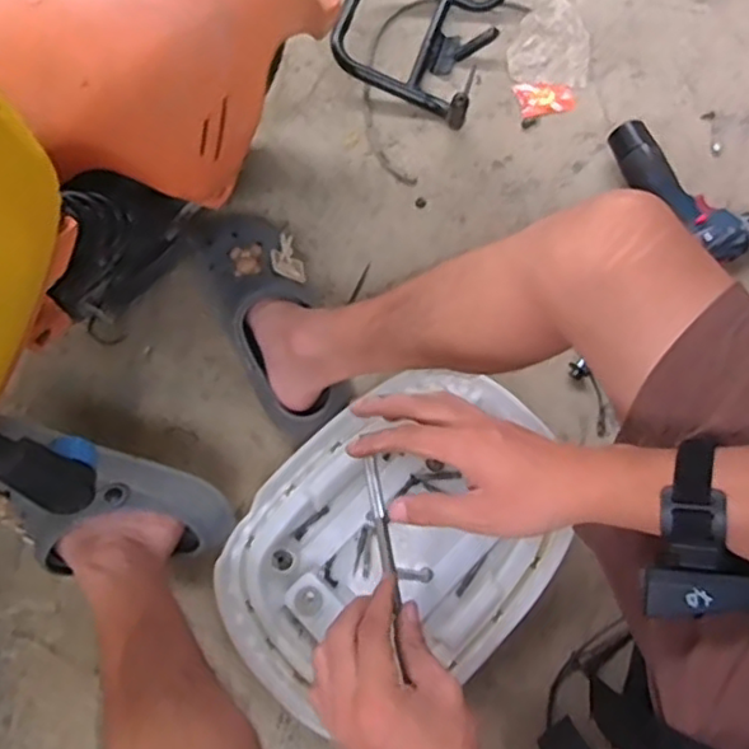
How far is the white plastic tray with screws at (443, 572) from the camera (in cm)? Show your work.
Edge pixels: (262, 687), (535, 414)
Actual size ≈ 38.9 cm
Size in pixels = sqrt((535 - 262)^2 + (687 - 414)^2) = 386 px
Focal length ≈ 740 px
Depth = focal length * actual size / size in pixels = 740 * 38.9 / 386 = 74.6 cm
